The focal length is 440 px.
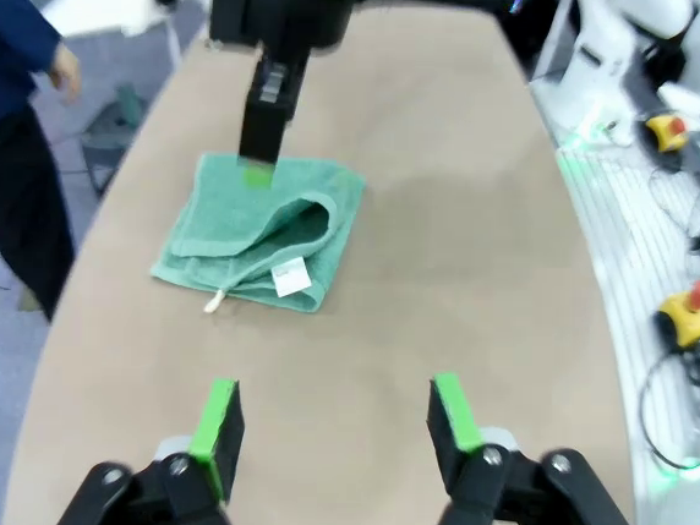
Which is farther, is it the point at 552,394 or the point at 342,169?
the point at 342,169

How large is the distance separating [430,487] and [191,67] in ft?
2.303

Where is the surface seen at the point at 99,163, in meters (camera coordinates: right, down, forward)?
(-0.841, -0.341, 1.311)

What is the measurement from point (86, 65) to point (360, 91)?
8.585 ft

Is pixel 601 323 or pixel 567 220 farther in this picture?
pixel 567 220

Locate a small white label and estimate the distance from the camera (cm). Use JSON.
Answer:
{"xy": [291, 277], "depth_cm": 42.7}

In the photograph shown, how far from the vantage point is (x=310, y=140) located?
56.5cm

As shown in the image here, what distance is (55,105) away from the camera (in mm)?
2083

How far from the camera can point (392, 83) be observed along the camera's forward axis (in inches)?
25.64

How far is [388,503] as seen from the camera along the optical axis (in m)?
0.325

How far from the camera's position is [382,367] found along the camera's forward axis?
39.4 centimetres

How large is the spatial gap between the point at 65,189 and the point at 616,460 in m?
2.138

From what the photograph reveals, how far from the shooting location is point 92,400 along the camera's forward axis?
355mm

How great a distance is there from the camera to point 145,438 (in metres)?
0.341

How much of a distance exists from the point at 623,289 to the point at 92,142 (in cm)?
149.3

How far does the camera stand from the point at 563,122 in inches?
32.72

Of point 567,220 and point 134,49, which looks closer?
point 567,220

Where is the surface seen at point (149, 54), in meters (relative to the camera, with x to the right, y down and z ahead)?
(-1.221, -1.296, 2.345)
